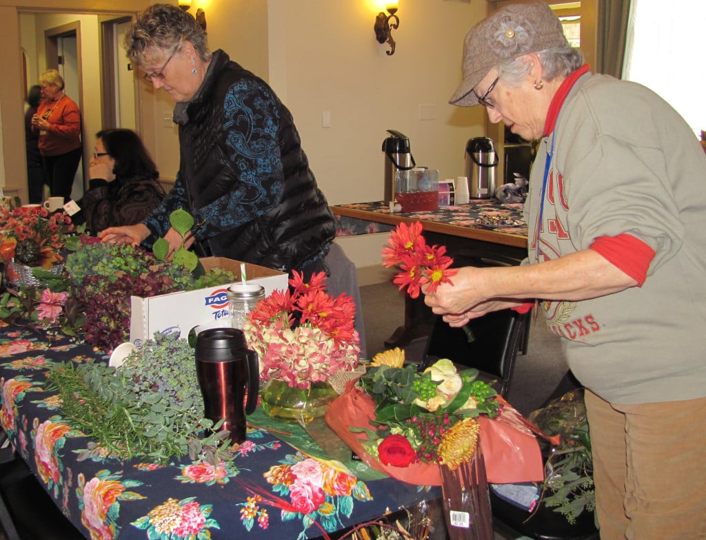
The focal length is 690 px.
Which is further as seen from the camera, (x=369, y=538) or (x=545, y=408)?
(x=545, y=408)

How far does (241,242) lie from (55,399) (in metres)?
0.91

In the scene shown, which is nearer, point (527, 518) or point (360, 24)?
point (527, 518)

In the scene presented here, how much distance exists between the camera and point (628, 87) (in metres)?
1.22

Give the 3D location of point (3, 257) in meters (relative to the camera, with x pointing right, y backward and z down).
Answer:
(-1.17, -2.31, -0.04)

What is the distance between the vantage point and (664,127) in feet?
3.95

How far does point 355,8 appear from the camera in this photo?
5852 mm

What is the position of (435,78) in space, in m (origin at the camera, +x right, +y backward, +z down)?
(0.77, -6.49, -1.80)

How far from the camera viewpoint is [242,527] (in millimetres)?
1009

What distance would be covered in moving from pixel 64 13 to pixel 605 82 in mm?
6633

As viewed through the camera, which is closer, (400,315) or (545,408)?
(545,408)

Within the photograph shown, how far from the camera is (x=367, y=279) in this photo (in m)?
6.36

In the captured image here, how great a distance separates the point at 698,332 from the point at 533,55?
60 cm

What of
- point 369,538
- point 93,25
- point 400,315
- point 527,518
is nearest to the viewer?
point 369,538

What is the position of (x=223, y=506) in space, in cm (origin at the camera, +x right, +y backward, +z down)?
(-19, -103, 35)

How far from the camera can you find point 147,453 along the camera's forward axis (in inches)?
46.6

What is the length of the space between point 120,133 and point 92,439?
3.31m

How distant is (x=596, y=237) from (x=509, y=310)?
112cm

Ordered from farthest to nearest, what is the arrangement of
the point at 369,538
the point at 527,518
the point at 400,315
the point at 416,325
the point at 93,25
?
the point at 93,25
the point at 400,315
the point at 416,325
the point at 527,518
the point at 369,538

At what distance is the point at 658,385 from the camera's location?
4.21 feet

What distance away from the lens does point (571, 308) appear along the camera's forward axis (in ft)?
4.35

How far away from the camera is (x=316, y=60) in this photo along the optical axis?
5.70 meters

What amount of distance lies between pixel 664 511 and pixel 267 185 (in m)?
1.36
